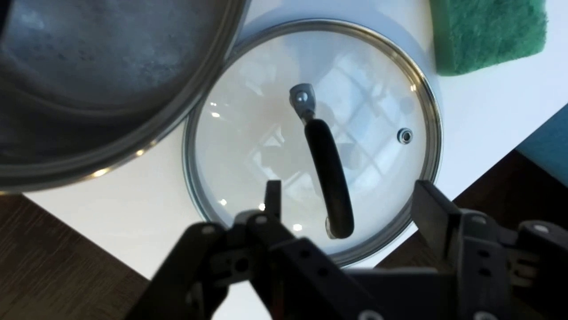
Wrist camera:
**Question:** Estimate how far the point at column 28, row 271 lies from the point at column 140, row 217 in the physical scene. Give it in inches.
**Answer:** Around 36.1 inches.

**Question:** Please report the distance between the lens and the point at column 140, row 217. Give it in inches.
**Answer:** Depth: 8.7 inches.

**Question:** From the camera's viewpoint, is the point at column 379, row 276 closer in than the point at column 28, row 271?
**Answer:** Yes.

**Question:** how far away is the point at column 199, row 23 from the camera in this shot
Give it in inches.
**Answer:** Roughly 7.5 inches from the viewpoint.

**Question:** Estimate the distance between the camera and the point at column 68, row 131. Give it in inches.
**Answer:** It's roughly 6.7 inches from the lens.

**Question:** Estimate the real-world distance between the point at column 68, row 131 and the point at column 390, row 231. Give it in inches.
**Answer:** ~8.4 inches

